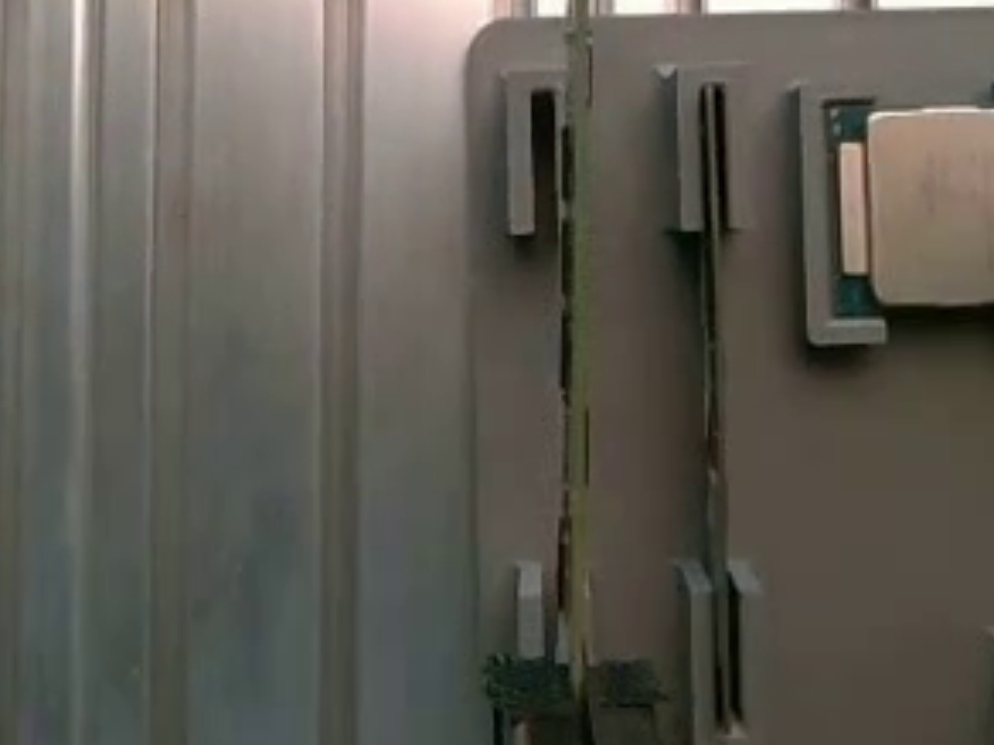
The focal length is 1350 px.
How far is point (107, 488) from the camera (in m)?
0.312
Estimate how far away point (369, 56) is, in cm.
31.5
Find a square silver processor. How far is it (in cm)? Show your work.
Location: (958, 171)
Edge pixels: (954, 110), (954, 304)
Size in the image = 304 - 110 = 194 px
Real size ~ 4.2 cm
Depth = focal length * real size / size in the image = 1350 * 4.2 / 194 = 29.2 cm
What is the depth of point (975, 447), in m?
0.302
